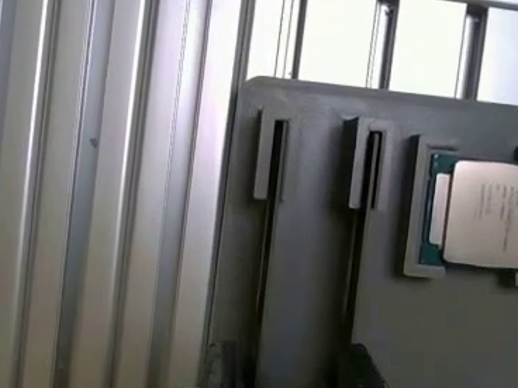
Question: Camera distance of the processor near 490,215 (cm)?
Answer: 22 centimetres

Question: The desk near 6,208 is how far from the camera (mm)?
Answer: 231 millimetres

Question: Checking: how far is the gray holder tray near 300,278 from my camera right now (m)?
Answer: 0.23 metres

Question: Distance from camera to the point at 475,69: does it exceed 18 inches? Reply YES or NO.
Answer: NO

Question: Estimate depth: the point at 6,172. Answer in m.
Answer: 0.23 metres

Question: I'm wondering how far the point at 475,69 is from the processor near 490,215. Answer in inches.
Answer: 3 inches

